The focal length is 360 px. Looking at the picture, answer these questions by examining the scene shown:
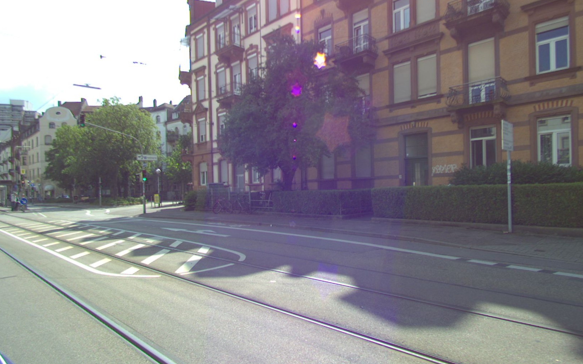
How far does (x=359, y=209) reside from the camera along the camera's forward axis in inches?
618

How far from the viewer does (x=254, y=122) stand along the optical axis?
1660cm

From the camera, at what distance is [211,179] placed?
30.4 meters

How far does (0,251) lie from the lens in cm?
997

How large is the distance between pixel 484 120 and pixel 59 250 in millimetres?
16510

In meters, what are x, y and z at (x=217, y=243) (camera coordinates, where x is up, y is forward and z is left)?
(-1.69, 9.97, 2.08)

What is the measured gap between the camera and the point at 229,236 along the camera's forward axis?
37.8 feet

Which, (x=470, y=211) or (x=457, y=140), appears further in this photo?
(x=457, y=140)

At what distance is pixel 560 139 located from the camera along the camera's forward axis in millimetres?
14206

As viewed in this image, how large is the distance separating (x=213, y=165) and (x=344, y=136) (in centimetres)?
1738

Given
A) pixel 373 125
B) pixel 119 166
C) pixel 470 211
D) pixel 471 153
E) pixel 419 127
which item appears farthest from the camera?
pixel 119 166

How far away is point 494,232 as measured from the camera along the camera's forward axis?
10.1 meters

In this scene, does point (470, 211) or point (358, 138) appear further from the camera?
point (358, 138)

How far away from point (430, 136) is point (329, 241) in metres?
13.9

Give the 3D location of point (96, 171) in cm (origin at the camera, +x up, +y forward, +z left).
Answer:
(115, 4191, 2287)

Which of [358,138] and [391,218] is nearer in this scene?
[391,218]

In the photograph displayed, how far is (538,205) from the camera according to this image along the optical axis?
9.53m

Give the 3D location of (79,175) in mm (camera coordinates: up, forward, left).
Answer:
(827, 48433, 28828)

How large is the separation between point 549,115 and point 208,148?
23885 millimetres

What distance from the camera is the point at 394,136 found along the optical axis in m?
18.7

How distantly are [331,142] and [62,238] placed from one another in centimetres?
1081

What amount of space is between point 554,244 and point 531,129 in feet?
26.5

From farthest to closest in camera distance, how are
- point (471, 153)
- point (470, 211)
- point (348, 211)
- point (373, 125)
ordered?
1. point (373, 125)
2. point (471, 153)
3. point (348, 211)
4. point (470, 211)
